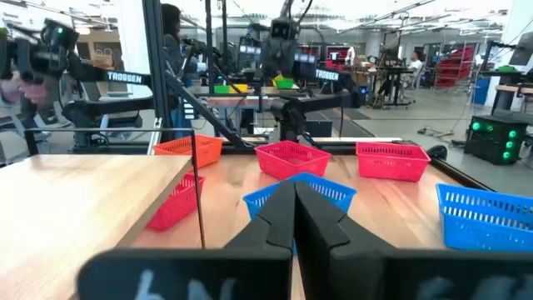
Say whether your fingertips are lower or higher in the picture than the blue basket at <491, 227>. higher
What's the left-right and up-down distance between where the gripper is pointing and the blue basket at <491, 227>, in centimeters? right 28.5 cm and down 16.5 cm
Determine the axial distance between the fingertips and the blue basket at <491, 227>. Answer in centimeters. about 19.9 cm
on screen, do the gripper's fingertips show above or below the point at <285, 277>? above
